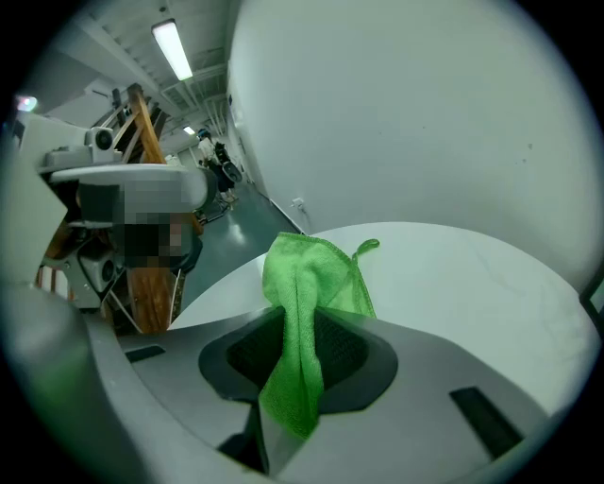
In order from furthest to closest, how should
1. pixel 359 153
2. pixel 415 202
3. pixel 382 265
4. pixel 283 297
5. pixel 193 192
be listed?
1. pixel 359 153
2. pixel 415 202
3. pixel 382 265
4. pixel 283 297
5. pixel 193 192

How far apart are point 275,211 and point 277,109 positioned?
1335mm

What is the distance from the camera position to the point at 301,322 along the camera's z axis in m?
0.102

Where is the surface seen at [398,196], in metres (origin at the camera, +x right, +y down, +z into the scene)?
(0.255, -0.116, 0.326)

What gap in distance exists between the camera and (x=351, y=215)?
1.784ft

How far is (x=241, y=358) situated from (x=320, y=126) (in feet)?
2.163

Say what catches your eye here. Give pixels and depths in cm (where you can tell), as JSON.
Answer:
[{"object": "table", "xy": [454, 275]}, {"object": "cloth", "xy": [309, 279], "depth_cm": 11.6}]

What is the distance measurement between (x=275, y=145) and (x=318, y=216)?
2.163 ft

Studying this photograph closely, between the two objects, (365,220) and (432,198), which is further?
(365,220)

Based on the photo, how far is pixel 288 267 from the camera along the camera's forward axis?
0.406ft

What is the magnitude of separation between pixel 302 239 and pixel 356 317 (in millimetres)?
79

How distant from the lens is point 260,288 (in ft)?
0.496

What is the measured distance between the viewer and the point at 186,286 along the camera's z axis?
4.415ft

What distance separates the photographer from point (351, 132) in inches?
14.41

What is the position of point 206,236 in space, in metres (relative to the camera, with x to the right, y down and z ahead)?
(-1.523, -0.050, 2.013)

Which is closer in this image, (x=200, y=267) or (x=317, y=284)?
(x=317, y=284)

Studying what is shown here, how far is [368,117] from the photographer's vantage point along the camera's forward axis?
0.291 m

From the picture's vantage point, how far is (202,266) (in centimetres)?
152.7
